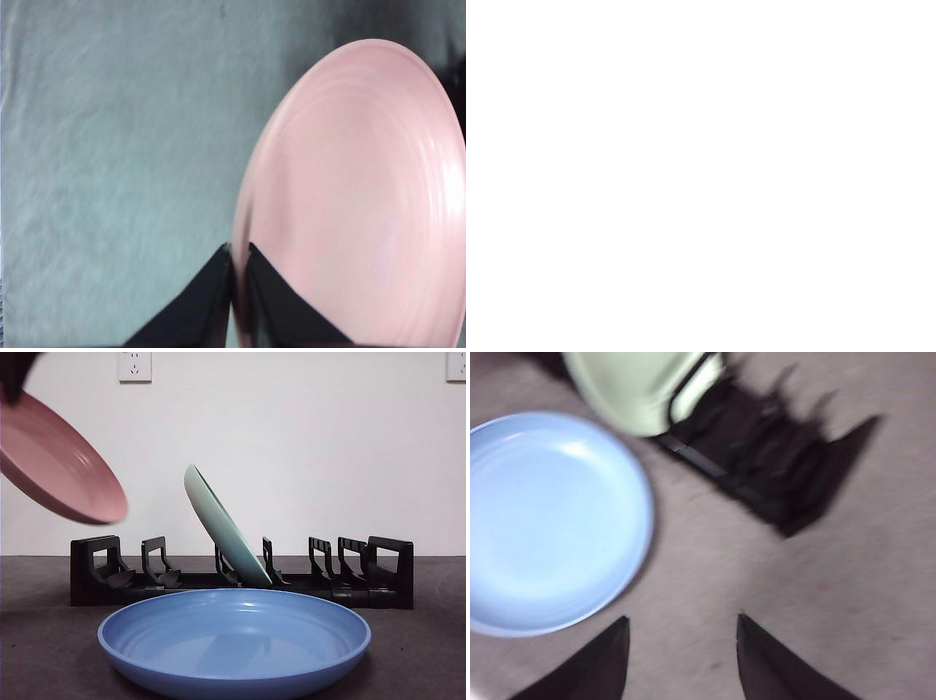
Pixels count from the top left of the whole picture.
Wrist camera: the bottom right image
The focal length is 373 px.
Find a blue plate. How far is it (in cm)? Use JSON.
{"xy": [530, 519], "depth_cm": 34.7}
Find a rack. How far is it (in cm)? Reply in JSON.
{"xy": [767, 465], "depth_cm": 38.9}
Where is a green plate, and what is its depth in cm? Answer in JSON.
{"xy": [634, 378], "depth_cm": 35.2}
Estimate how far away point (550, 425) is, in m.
0.356
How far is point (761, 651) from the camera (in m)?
0.093
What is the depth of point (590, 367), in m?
0.296
